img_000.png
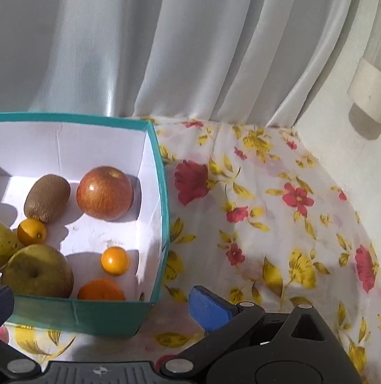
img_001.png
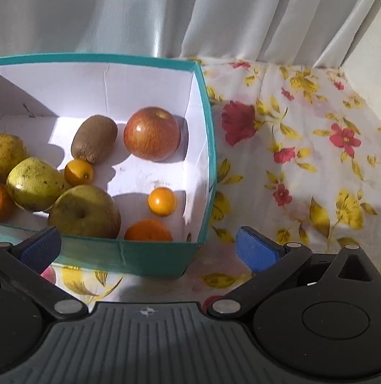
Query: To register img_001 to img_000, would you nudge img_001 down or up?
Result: Down.
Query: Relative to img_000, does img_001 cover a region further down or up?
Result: Down.
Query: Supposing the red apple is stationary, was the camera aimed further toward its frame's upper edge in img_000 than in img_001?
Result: Yes.
